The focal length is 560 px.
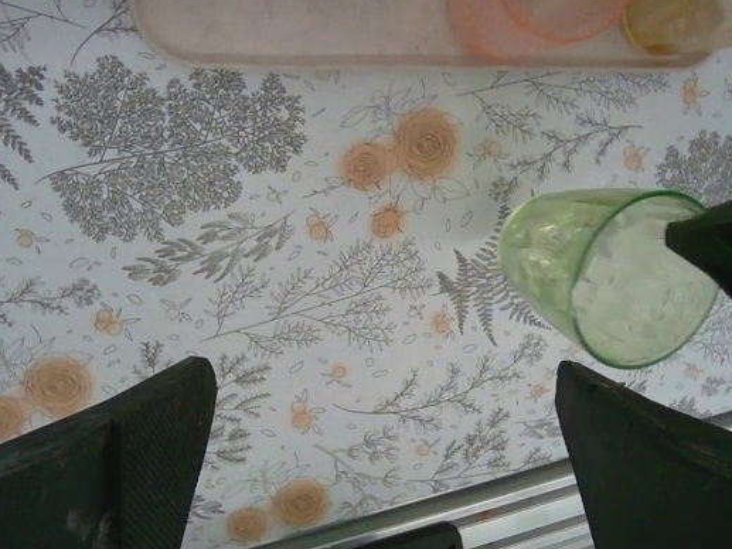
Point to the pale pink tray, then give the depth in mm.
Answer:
(315, 19), 340 mm

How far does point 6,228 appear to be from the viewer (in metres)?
0.333

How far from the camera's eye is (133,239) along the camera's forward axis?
346 mm

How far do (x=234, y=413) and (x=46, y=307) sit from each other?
0.135m

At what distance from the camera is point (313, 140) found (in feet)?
1.161

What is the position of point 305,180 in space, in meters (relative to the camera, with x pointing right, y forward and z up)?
(-0.039, 0.357, 0.060)

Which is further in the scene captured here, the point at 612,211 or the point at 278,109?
the point at 278,109

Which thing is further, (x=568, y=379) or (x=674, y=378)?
(x=674, y=378)

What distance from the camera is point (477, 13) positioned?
11.90 inches

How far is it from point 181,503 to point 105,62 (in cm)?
28.8

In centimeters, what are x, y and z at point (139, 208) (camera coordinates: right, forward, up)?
(-13.8, 34.3, 4.0)

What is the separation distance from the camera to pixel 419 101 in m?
0.361

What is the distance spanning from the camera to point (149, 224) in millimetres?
346

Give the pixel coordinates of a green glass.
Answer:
(610, 286)

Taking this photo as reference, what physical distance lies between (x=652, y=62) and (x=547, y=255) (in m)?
0.212

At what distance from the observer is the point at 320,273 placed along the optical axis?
1.211ft

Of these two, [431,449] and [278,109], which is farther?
[431,449]

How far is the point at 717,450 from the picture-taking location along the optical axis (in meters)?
0.081

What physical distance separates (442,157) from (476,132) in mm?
29
